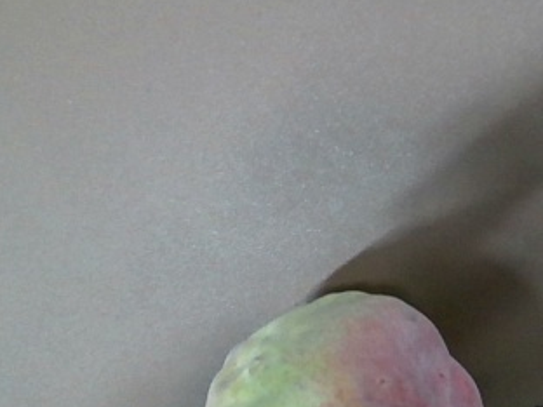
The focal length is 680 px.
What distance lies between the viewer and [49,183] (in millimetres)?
252

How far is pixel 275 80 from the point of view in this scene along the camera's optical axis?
197 mm

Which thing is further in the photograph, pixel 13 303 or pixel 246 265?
pixel 13 303

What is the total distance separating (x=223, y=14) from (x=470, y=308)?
112 mm

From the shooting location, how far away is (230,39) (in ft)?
0.655

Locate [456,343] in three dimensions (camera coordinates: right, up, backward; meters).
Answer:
(0.055, -0.042, -0.197)

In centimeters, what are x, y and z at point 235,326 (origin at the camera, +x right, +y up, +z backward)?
(-1.1, -4.1, -23.4)

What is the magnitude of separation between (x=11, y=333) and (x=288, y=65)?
0.551 ft

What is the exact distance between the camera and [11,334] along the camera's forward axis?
28.7 cm

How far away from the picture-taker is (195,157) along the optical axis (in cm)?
21.9

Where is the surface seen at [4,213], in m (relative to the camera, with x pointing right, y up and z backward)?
(-0.097, -0.003, -0.267)

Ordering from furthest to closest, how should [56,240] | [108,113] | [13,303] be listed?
1. [13,303]
2. [56,240]
3. [108,113]

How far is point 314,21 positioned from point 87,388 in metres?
0.174

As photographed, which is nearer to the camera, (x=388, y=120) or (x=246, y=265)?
(x=388, y=120)

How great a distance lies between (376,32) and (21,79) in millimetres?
129

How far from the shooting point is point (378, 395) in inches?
6.43

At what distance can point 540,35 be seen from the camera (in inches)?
6.24

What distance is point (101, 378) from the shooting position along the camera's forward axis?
10.73 inches

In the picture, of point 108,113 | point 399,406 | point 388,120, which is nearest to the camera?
point 399,406

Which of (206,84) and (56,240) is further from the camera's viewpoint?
(56,240)

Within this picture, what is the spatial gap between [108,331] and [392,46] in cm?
15.3

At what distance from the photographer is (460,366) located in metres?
0.188

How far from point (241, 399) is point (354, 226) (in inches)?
2.30
